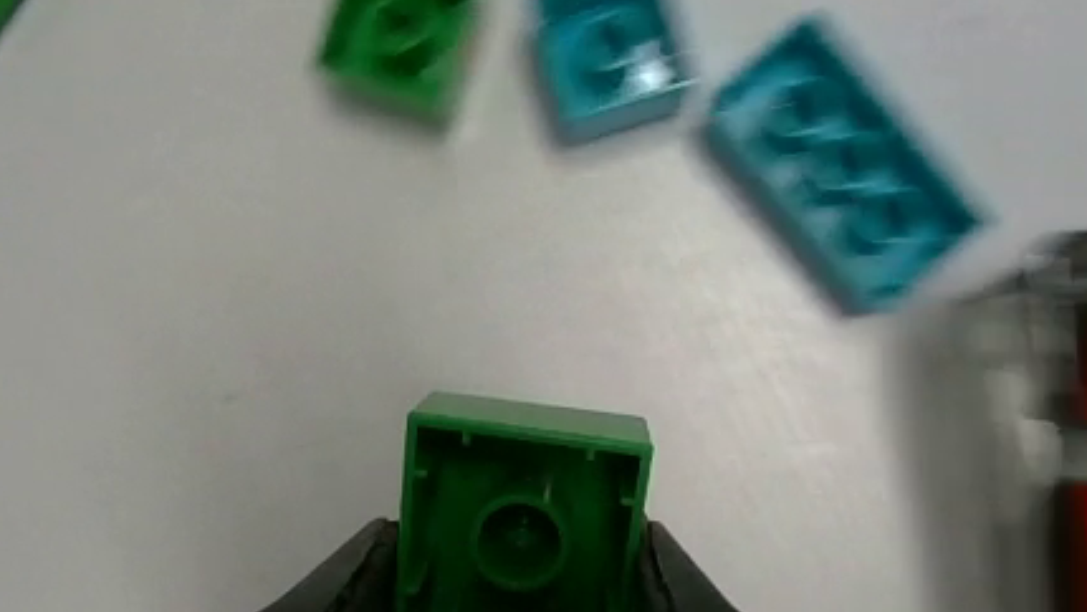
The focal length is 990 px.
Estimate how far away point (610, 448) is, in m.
0.13
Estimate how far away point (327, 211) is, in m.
0.25
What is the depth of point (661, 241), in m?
0.25
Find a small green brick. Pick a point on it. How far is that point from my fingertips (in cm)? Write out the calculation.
Where the fingertips would meet: at (517, 545), depth ≈ 14.9 cm
Small green brick: at (398, 34), depth ≈ 23.0 cm
Forward = object depth − fingertip depth = 23.0 − 14.9 = 8.1 cm
Right of the fingertips ≈ -3.1 cm
Down from the fingertips ≈ -11.0 cm
Total distance = √(forward² + right² + down²) = √(8.1² + (-3.1)² + (-11.0)²) = 14.0 cm
